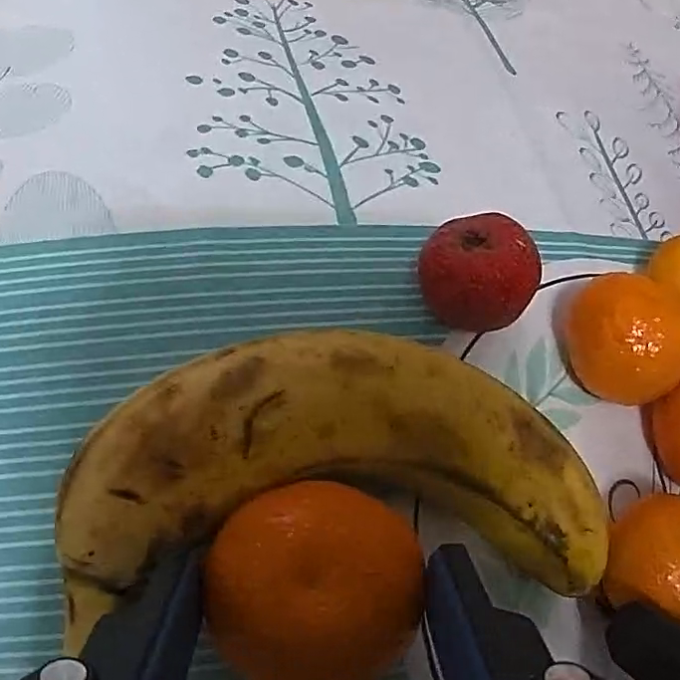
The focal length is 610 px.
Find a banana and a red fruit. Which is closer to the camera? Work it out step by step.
Banana: at (240, 421), depth ≈ 12.1 cm
Red fruit: at (478, 264), depth ≈ 15.1 cm
Comparison: 12.1 < 15.1
Answer: banana
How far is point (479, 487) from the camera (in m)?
0.134
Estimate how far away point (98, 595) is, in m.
0.118
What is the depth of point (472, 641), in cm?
8.6
